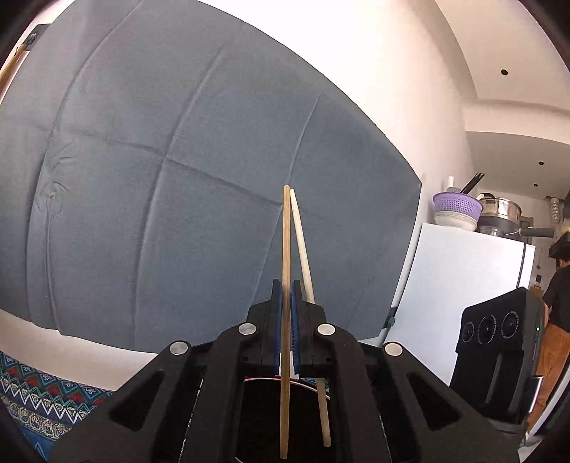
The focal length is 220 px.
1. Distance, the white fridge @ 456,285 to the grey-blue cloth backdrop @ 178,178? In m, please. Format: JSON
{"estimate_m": 0.863}
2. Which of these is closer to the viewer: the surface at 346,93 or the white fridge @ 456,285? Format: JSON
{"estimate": "surface at 346,93"}
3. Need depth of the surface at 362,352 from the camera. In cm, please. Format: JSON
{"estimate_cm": 6.7}
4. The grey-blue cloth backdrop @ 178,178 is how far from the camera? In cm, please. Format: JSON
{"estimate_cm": 26.9}
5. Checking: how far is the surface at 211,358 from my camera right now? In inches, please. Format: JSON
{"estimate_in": 2.5}
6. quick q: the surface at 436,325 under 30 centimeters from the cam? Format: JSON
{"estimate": false}
